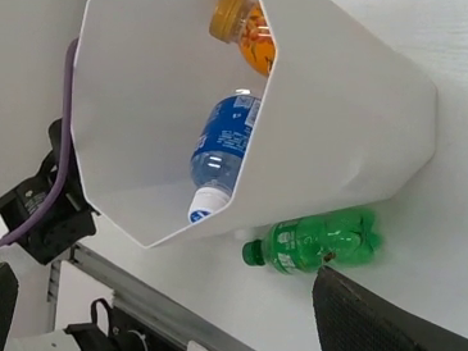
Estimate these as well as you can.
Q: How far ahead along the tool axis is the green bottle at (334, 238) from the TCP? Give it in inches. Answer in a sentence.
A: The remaining forward travel before the fingers are even with the green bottle at (334, 238) is 8.6in.
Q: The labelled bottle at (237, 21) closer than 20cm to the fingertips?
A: No
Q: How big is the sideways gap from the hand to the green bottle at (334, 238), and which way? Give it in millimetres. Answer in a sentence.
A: Centering the tool tip on the green bottle at (334, 238) calls for a sideways translation of 154mm to the right.
